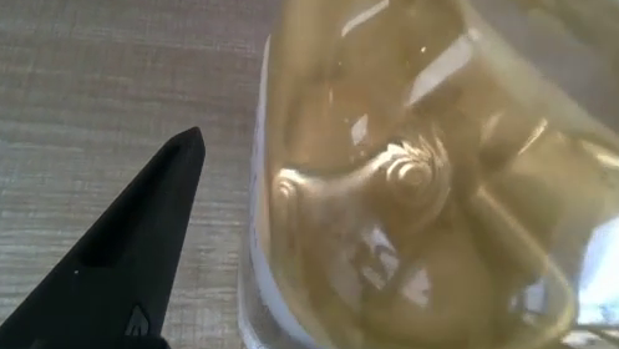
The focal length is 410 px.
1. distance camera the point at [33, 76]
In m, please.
0.183
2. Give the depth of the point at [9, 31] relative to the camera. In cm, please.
18.9
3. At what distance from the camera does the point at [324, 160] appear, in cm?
18.5
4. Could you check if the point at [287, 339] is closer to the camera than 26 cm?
Yes.
